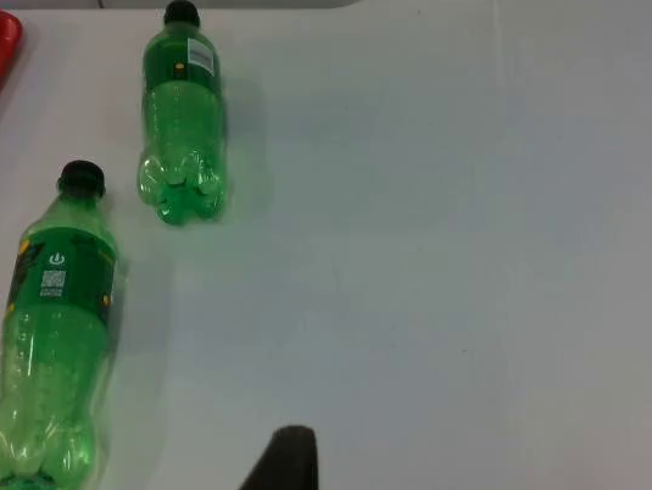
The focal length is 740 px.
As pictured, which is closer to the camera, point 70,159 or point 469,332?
point 469,332

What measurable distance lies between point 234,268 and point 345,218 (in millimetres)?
90

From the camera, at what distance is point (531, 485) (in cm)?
40.3

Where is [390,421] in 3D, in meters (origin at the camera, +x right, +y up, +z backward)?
(0.038, -0.104, -0.434)

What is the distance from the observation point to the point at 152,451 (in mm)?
431

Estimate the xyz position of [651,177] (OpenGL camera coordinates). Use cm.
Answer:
(24.5, 5.1, -55.8)

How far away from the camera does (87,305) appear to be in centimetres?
44.3

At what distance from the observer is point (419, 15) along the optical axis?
0.721 meters

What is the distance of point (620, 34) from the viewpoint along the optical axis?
68.2 centimetres

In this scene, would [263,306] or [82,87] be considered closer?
[263,306]

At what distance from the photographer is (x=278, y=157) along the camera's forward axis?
0.596m

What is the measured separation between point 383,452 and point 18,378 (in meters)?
0.205

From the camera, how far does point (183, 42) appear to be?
0.601 metres

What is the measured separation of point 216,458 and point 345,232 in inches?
7.50

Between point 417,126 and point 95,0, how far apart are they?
1.248ft

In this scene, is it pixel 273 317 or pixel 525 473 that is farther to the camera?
pixel 273 317

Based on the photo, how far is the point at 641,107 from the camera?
613mm

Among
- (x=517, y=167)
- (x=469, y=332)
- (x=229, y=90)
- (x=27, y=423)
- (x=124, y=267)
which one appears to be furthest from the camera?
(x=229, y=90)

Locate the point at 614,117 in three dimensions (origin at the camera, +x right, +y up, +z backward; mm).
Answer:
(235, 104, -606)

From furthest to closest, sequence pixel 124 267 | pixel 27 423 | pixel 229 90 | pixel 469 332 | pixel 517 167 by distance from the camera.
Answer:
pixel 229 90 → pixel 517 167 → pixel 124 267 → pixel 469 332 → pixel 27 423

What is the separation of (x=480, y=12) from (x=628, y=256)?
31.6 cm

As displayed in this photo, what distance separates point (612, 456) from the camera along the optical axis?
41.1 cm

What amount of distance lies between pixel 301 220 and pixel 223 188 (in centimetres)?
6.1
